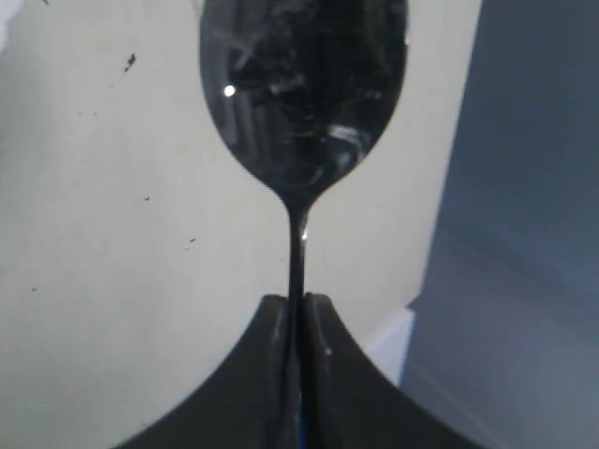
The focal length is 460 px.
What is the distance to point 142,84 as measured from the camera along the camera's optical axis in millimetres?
249

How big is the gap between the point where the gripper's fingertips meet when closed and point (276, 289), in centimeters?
32.6

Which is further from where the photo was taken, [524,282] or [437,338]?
[437,338]

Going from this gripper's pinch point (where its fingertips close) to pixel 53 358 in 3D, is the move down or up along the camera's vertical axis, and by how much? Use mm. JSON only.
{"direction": "down", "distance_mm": 68}

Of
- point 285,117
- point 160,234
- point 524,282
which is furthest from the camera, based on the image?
point 524,282

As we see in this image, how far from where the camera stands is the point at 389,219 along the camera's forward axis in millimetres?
528

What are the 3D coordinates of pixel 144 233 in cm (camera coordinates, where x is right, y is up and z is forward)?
(-10.0, -1.8, 30.0)

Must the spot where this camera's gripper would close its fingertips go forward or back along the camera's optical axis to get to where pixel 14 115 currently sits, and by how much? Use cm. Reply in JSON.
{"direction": "forward", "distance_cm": 9.5}

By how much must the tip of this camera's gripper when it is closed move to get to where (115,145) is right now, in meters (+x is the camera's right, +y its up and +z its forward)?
(-0.100, 0.065, 0.136)

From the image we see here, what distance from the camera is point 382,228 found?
1.730ft

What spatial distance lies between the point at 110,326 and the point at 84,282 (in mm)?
50

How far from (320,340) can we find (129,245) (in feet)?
0.77

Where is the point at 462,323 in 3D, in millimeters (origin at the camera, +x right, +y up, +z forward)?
(385, -275, 1087)

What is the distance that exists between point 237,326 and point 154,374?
0.08 m

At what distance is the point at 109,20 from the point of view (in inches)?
8.75

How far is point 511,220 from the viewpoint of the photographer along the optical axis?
883mm

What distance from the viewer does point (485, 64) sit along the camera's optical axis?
772mm

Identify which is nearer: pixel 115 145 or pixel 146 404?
pixel 115 145

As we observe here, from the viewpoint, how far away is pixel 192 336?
1.285 ft

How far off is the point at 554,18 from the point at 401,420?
75.6cm

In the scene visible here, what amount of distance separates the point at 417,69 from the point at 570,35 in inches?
15.54

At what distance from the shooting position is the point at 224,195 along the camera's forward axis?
1.084ft

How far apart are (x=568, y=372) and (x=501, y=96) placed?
0.58 m

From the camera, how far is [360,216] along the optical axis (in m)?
0.48

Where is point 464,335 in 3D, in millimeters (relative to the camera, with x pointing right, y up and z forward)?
(393, -306, 1098)

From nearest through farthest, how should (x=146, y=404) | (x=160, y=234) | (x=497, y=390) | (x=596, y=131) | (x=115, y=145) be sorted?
(x=115, y=145) < (x=160, y=234) < (x=146, y=404) < (x=596, y=131) < (x=497, y=390)
